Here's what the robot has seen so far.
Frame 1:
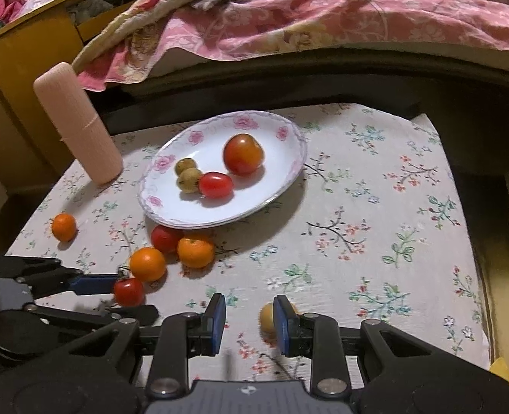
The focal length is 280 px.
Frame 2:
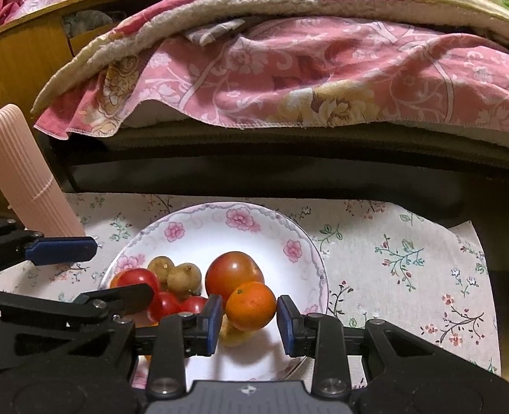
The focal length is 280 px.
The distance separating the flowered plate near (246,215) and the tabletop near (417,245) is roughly one hundred fifty-eight millimetres.
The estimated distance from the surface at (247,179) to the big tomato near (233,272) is one hundred thirty millimetres.
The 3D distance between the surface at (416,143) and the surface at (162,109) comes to two hundred fifty-six millimetres.
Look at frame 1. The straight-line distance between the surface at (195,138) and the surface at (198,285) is one hundred ninety-six millimetres.
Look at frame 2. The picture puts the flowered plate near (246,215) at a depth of two hundred fifty-one millimetres.
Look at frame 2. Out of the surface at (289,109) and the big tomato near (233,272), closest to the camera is the big tomato near (233,272).
